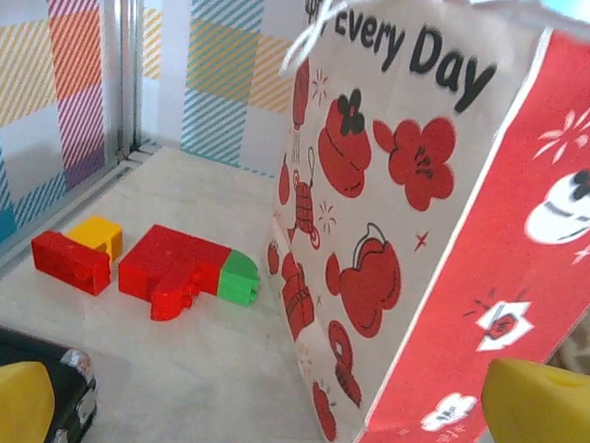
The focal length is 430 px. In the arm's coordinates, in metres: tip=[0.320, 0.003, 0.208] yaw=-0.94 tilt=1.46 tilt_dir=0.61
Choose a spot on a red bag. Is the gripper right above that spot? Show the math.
Red bag: pixel (434, 233)
Where the gripper would land: below the image
Gap right in the image ≈ 0.072 m
Gap up in the image ≈ 0.087 m
Image right, in the arm's axes = (cos(yaw), sin(yaw)) = (cos(-0.94), sin(-0.94)) = (0.590, -0.808)
Image up, in the arm's axes = (-sin(yaw), cos(yaw)) = (0.808, 0.590)
Move = gap right × image right + gap up × image up = 0.072 × (0.590, -0.808) + 0.087 × (0.808, 0.590) = (0.113, -0.007) m
Target = tip + move = (0.320, 0.003) + (0.113, -0.007) = (0.433, -0.004) m
Length of the move = √(0.113² + (-0.007)²) = 0.113 m
Lined up (within 0.02 m)? 0.113 ≥ 0.02, so no
